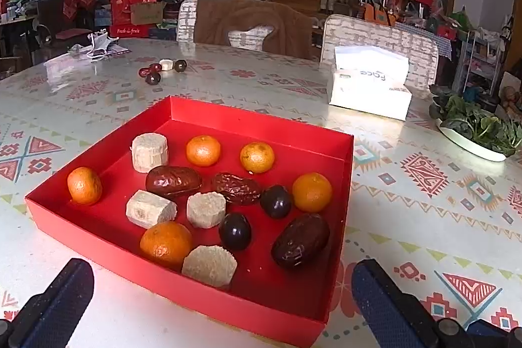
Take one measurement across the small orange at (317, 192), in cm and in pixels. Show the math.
Real size ≈ 3.5 cm
Opposite edges: (291, 192), (332, 192)
Size in the image = 332 − 291 = 41 px
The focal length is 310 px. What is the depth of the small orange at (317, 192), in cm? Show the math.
Distance from the camera = focal length × real size / size in the image = 310 × 3.5 / 41 = 26.5 cm
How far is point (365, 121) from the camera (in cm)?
44.3
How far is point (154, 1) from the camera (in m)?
2.52
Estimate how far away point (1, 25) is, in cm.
277.3
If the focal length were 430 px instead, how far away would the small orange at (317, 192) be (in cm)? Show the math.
Distance from the camera = focal length × real size / size in the image = 430 × 3.5 / 41 = 36.7 cm
